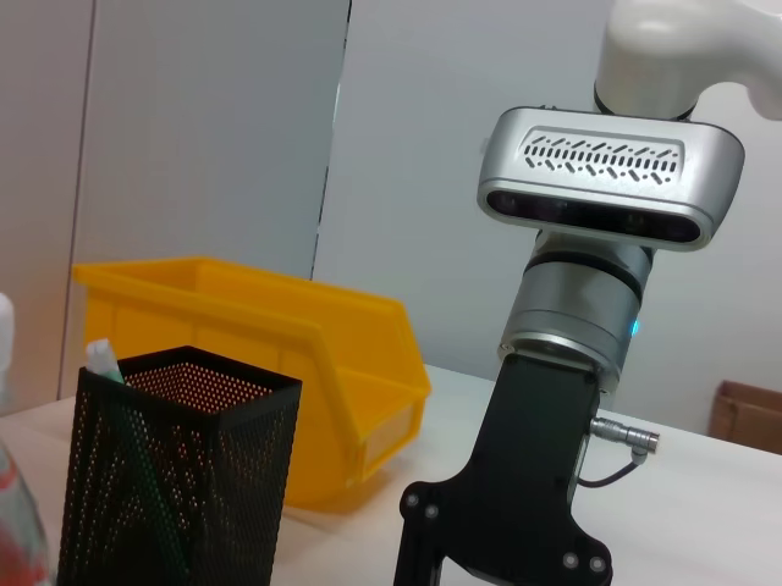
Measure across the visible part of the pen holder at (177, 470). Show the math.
Real size ≈ 9.7 cm
Opposite edges: (70, 460), (285, 483)
Apparent size = √((285 − 70)² + (483 − 460)²) = 216 px
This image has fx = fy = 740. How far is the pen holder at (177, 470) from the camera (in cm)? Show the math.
Distance = focal length × real size ÷ apparent size = 740 × 9.7 ÷ 216 = 33.2 cm
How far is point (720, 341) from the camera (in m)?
2.65
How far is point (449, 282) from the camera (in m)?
0.95
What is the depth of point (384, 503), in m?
0.50
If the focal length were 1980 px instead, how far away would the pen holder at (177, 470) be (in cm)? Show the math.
Distance = focal length × real size ÷ apparent size = 1980 × 9.7 ÷ 216 = 88.9 cm
